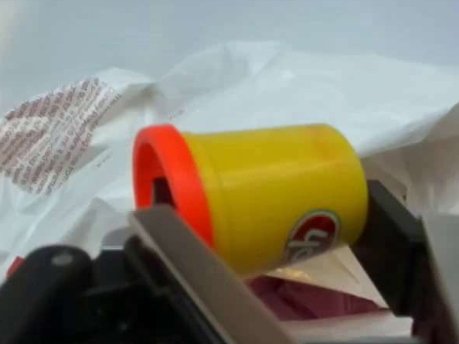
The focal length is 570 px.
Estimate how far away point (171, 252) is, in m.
0.11
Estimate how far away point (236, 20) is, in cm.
32.4
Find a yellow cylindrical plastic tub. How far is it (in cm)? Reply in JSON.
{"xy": [266, 189], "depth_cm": 14.5}
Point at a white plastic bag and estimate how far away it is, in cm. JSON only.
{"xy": [19, 175], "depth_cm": 31.4}
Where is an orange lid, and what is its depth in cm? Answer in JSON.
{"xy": [181, 175], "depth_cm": 14.4}
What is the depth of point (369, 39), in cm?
32.9
